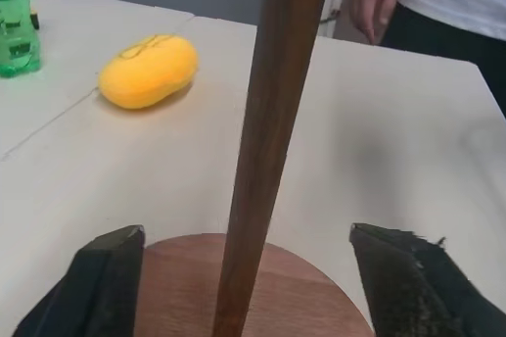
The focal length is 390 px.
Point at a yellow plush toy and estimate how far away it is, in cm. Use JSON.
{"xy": [157, 67], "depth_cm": 32.9}
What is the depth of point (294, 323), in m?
0.177
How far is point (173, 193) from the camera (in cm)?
26.4
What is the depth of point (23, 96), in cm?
35.1
